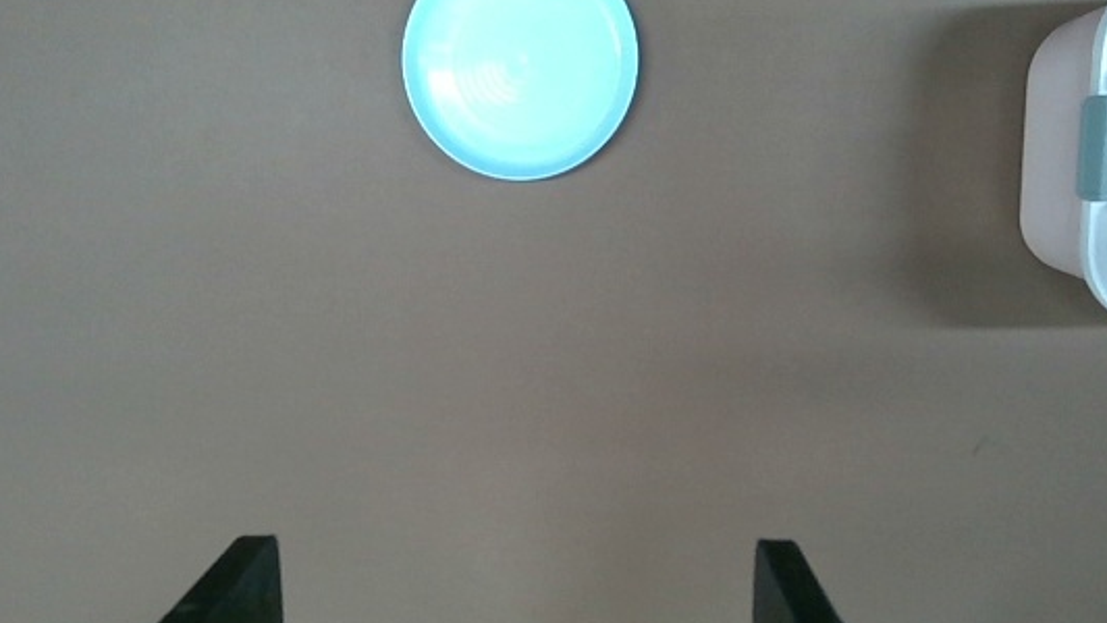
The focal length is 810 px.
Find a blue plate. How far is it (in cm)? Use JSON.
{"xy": [522, 48], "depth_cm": 63.7}
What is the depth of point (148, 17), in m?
0.653
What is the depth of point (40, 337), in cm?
70.3
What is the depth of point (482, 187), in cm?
66.5
